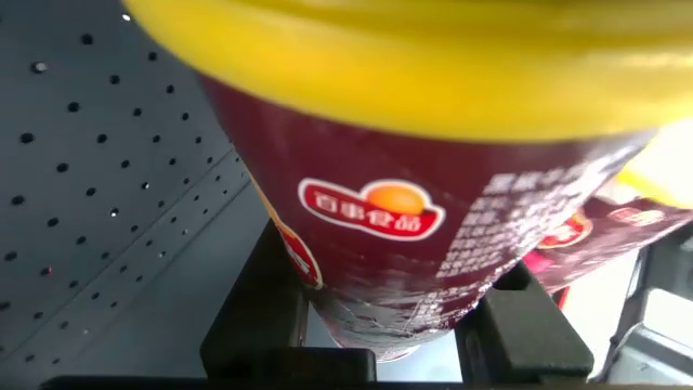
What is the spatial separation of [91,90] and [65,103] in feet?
0.04

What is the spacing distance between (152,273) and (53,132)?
0.15m

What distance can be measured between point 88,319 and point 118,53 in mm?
192

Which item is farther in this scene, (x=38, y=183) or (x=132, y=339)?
(x=132, y=339)

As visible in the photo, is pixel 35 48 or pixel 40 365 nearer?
pixel 35 48

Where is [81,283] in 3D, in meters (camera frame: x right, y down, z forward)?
(-0.177, 0.056, 0.236)

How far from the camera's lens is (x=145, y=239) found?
0.27 m

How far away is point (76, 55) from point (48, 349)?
0.20m

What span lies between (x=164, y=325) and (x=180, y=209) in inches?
3.74

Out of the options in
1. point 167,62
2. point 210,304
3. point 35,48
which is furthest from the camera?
point 210,304

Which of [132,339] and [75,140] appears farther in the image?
[132,339]

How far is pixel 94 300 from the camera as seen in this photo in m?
0.25

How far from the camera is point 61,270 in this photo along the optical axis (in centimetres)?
21.6

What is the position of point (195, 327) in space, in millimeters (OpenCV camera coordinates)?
(-123, 105, 288)

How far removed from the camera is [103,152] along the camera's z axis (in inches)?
7.91

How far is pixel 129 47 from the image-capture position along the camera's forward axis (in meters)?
0.18

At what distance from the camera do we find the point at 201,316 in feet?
0.96

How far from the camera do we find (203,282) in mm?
306

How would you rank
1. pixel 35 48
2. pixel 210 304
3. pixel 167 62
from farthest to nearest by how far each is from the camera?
pixel 210 304, pixel 167 62, pixel 35 48

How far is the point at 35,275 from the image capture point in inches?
8.00

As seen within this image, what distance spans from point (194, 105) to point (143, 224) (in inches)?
3.74

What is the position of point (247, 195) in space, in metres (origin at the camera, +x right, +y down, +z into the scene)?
(-0.097, -0.004, 0.348)

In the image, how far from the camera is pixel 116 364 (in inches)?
10.50
